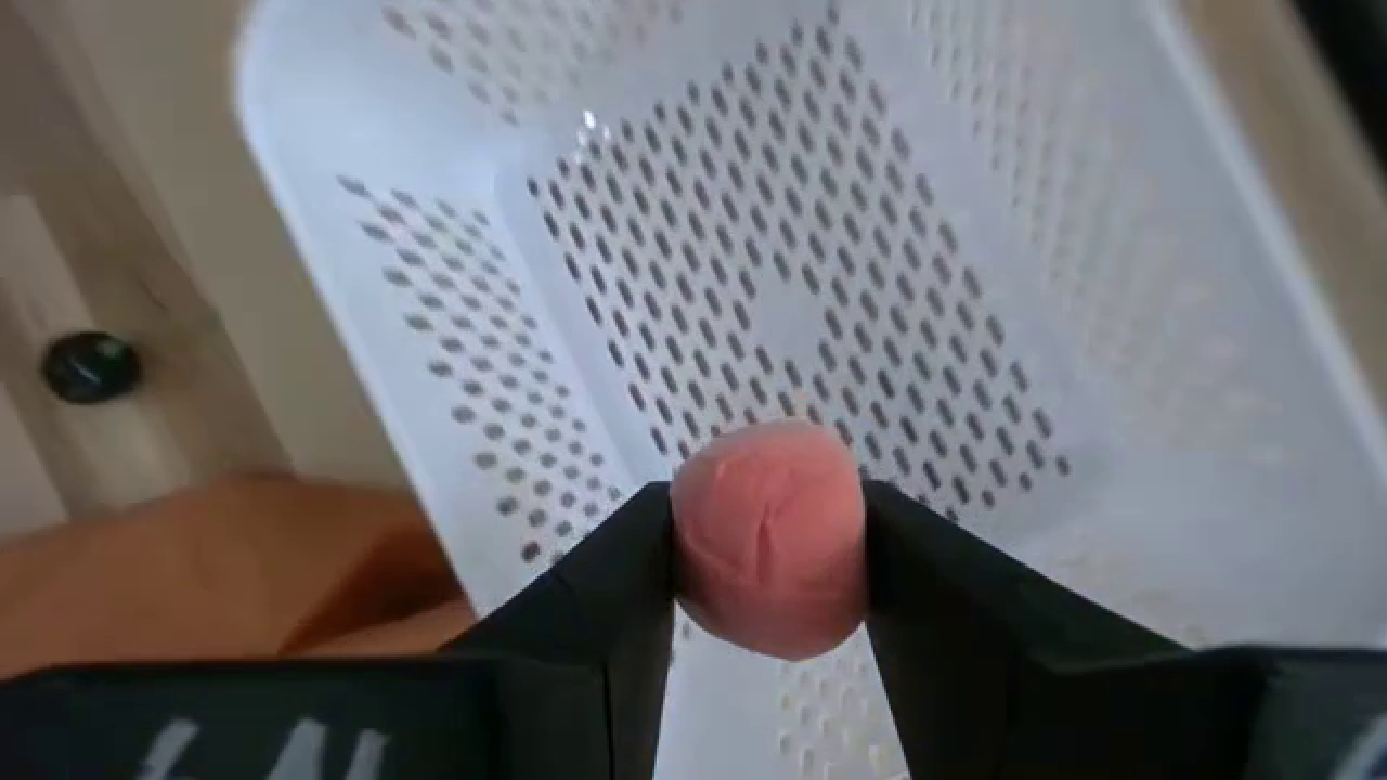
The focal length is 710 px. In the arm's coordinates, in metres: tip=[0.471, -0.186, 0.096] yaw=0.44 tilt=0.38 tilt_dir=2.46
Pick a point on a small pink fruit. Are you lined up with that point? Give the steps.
Small pink fruit: at (772, 534)
Where the gripper would land: (776, 510)
Offset right in the image ≈ 0.000 m
Offset up in the image ≈ 0.001 m
Image right, in the arm's axes = (cos(yaw), sin(yaw)) = (cos(0.44), sin(0.44)) = (0.905, 0.426)
Image up, in the arm's axes = (-sin(yaw), cos(yaw)) = (-0.426, 0.905)
Move = offset right · image right + offset up · image up = 0.000 · (0.905, 0.426) + 0.001 · (-0.426, 0.905) = (0.000, 0.001) m
Target = tip + move = (0.471, -0.186) + (0.000, 0.001) = (0.471, -0.185) m
Length of the move = √(0.000² + 0.001²) = 0.001 m
Lined up (within 0.02 m)? 0.001 < 0.02, so yes
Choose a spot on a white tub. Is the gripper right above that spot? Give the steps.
White tub: at (1041, 239)
Where the gripper would land: (776, 510)
Offset right in the image ≈ 0.062 m
Offset up in the image ≈ 0.056 m
Image right, in the arm's axes = (cos(yaw), sin(yaw)) = (cos(0.44), sin(0.44)) = (0.905, 0.426)
Image up, in the arm's axes = (-sin(yaw), cos(yaw)) = (-0.426, 0.905)
Move = offset right · image right + offset up · image up = 0.062 · (0.905, 0.426) + 0.056 · (-0.426, 0.905) = (0.032, 0.077) m
Target = tip + move = (0.471, -0.186) + (0.032, 0.077) = (0.503, -0.109) m
Length of the move = √(0.032² + 0.077²) = 0.083 m
Lined up (within 0.02 m)? 0.083 ≥ 0.02, so no
